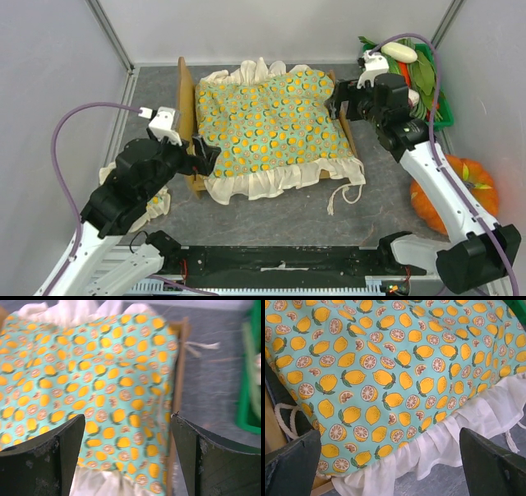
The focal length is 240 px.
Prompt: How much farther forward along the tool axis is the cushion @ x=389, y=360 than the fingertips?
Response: roughly 16.1 cm

